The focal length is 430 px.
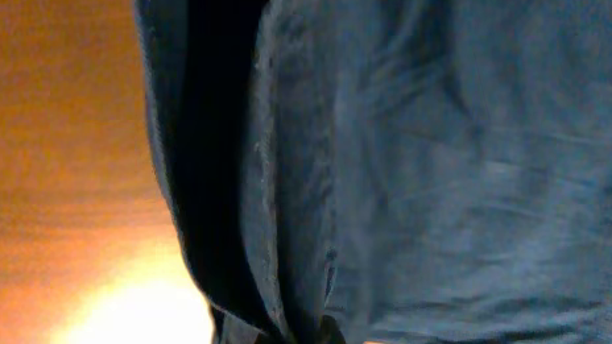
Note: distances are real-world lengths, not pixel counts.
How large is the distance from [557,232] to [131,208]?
344mm

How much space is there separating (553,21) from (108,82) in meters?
0.34

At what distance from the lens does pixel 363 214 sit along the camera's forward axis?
0.33 meters

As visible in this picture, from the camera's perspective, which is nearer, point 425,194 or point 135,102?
point 425,194

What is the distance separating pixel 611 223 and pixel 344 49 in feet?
0.76

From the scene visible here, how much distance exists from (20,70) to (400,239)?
34.7cm

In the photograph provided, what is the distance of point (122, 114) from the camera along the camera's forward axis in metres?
0.36

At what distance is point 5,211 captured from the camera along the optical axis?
394 mm

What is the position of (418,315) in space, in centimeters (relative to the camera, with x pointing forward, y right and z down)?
(34.0, 9.1, 11.6)

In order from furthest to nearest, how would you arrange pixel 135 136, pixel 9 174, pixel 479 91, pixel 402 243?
pixel 9 174, pixel 135 136, pixel 402 243, pixel 479 91

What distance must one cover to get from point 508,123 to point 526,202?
6.1cm

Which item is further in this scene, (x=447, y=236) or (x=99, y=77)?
(x=99, y=77)

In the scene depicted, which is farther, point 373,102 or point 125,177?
point 125,177

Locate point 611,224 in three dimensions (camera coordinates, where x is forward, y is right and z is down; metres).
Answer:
(0.309, 0.223, 0.039)

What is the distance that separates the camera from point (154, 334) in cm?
39.2

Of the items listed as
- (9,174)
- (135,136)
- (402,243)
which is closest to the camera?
(402,243)

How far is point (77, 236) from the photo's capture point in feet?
1.27

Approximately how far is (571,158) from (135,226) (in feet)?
1.15

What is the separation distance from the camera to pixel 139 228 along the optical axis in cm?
37.4

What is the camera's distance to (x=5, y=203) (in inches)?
15.44

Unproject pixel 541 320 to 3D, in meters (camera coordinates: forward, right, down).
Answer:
(0.329, 0.185, 0.117)

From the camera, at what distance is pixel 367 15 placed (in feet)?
1.00

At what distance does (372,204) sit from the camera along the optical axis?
329 mm
